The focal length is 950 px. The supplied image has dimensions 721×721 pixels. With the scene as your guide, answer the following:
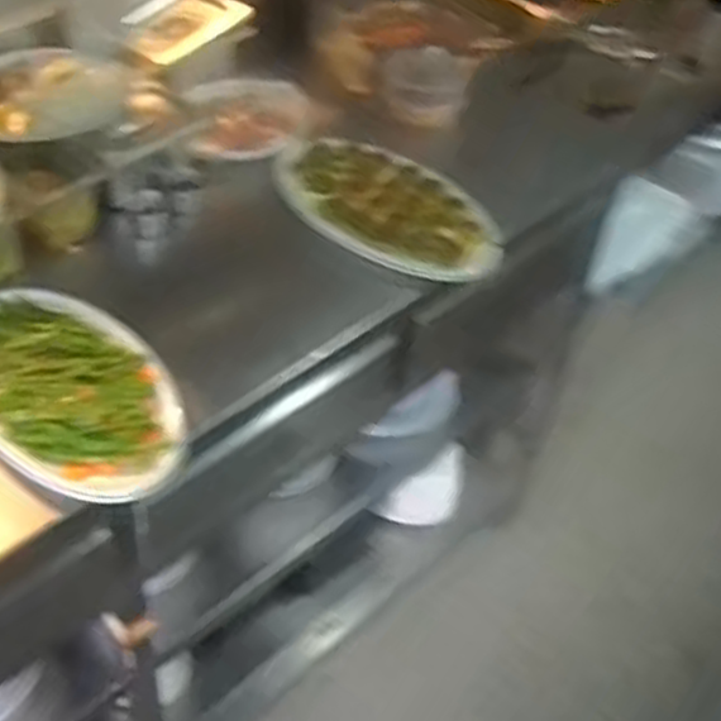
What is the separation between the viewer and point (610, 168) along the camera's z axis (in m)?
1.38

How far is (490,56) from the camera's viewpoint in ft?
5.29

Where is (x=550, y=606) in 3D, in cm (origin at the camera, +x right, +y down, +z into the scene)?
(35.3, 47.1, 191.3)

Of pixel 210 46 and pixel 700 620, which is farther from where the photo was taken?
pixel 700 620

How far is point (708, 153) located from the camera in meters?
2.43

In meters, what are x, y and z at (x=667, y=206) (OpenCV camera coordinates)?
(0.607, -0.314, 2.037)

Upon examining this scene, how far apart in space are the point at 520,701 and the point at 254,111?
1.18m

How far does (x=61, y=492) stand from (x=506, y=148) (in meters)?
0.85

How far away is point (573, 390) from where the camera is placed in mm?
2104

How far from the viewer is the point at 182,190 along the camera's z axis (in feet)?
3.93

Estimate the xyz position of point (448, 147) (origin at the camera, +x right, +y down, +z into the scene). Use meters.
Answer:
(0.122, -0.312, 1.414)

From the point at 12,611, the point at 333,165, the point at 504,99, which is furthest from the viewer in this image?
the point at 504,99

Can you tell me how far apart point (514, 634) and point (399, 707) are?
26.6 centimetres

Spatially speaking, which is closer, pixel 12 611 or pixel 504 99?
pixel 12 611

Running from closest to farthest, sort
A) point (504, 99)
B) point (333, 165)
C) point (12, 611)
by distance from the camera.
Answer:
point (12, 611), point (333, 165), point (504, 99)

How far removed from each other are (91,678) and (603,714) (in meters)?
1.04

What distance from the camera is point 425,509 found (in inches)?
70.18

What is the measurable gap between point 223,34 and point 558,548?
46.49 inches

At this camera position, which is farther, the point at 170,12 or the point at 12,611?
the point at 170,12

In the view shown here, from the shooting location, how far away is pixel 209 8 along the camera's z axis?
1.36 metres

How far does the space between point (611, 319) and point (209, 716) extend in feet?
3.97

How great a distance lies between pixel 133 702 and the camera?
4.278ft

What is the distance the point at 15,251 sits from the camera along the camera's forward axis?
1041 millimetres
